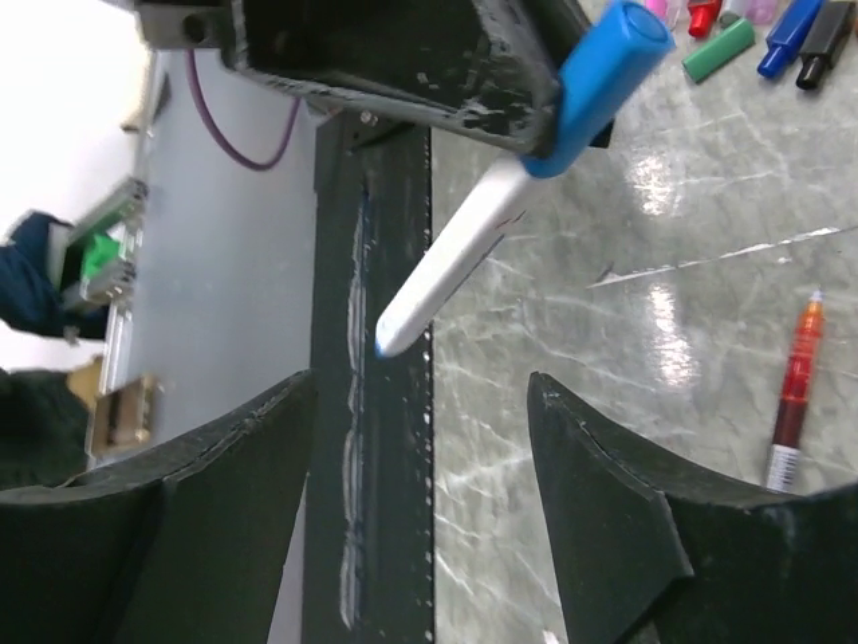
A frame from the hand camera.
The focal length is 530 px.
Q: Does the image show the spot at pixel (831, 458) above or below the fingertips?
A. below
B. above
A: A
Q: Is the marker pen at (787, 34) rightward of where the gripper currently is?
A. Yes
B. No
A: A
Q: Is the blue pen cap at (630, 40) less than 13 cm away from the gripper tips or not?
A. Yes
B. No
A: A
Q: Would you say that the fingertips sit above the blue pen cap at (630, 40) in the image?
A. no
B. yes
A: A
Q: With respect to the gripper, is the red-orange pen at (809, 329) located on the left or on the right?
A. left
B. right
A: B
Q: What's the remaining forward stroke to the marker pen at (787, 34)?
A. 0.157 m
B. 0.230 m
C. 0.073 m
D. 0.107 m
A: A
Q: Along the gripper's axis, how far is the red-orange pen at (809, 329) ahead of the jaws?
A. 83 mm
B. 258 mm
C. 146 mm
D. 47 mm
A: D
